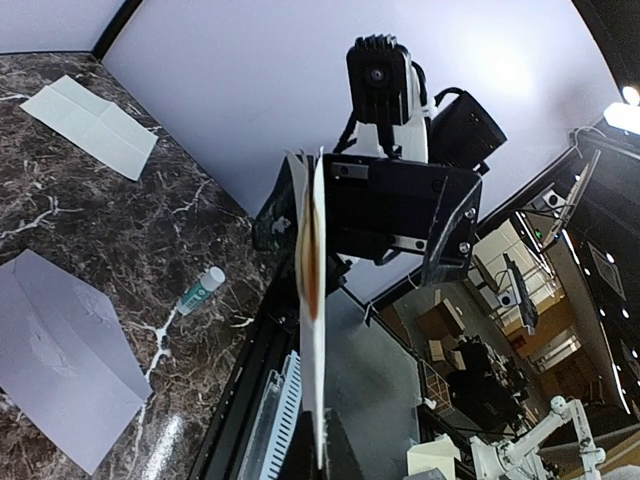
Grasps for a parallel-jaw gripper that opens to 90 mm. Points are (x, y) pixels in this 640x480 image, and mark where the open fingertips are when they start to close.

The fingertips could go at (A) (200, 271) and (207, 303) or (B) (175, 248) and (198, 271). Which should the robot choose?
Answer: A

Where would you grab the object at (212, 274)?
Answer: [[192, 275], [215, 300]]

